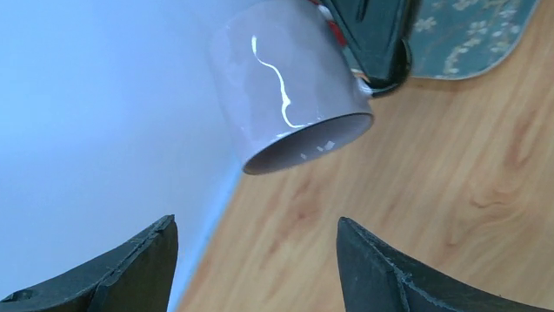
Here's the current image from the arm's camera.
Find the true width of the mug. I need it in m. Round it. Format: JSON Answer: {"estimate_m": 0.08}
